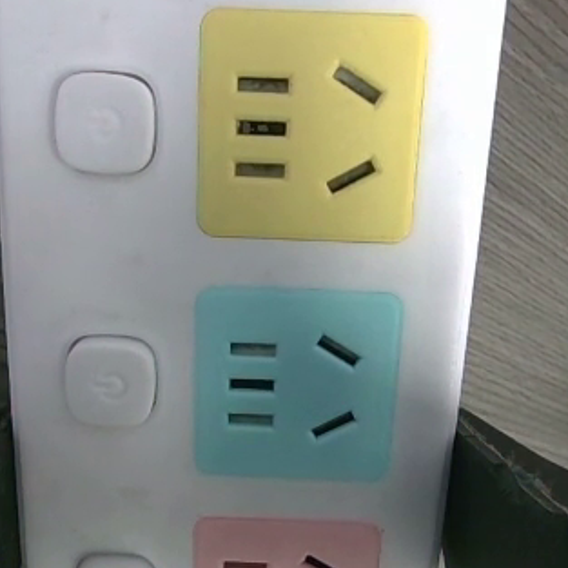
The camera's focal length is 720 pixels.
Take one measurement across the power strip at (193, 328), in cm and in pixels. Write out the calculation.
Real size ≈ 7.5 cm
Endpoints: (8, 328), (465, 328)
Apparent size = 465 - 8 = 457 px
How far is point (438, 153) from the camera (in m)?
0.108
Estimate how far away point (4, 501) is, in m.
0.123
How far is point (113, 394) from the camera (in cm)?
11.8
